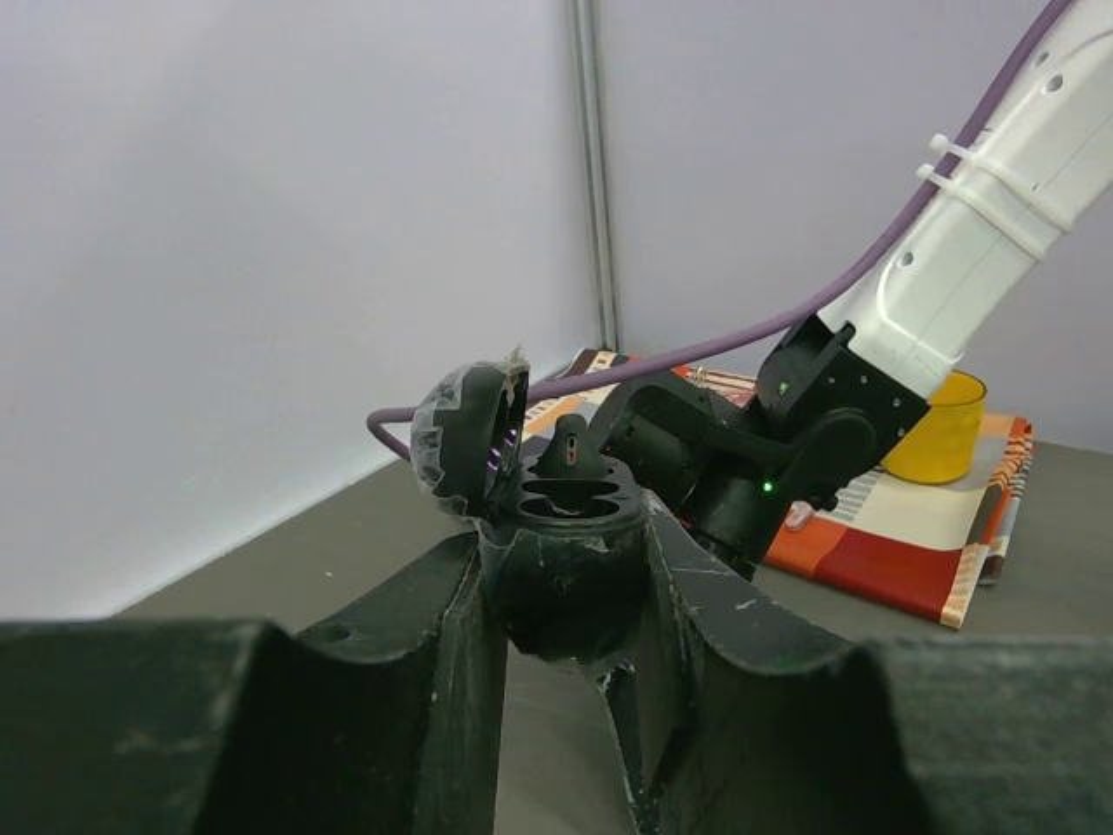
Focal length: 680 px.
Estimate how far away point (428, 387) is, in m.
0.86
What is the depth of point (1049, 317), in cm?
69.8
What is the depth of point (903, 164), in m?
0.73
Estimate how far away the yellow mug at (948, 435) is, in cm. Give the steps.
Real size ≈ 10.6 cm
Edges: (914, 481), (985, 386)
Size in pixels = sqrt((985 - 914)^2 + (481 - 386)^2) = 119 px
Distance from the camera = focal length * real size / size in pixels = 680 * 10.6 / 119 = 60.6 cm
